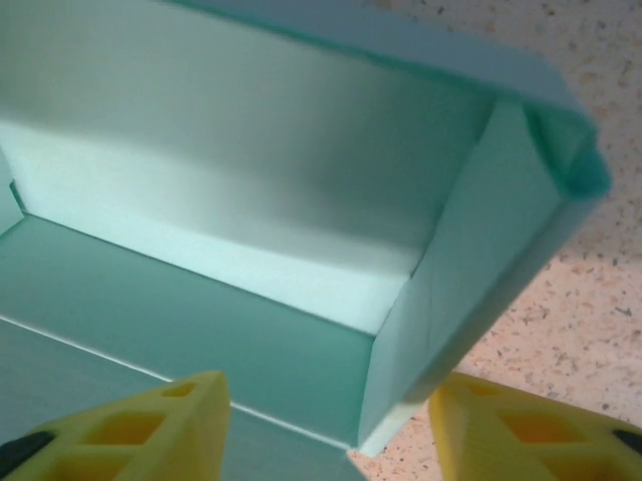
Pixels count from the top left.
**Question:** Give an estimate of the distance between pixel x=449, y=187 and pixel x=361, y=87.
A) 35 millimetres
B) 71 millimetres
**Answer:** A

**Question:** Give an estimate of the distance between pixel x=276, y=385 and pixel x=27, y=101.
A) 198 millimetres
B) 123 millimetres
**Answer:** B

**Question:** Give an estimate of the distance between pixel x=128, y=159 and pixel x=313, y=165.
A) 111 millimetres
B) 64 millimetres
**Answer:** B

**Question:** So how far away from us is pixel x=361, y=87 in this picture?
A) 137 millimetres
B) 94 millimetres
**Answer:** B

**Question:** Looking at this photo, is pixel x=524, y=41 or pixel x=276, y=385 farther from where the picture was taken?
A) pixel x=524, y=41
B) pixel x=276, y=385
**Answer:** B

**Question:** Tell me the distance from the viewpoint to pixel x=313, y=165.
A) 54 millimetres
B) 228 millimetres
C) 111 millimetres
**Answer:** C

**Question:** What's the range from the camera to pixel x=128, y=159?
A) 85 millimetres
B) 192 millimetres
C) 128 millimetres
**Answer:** C

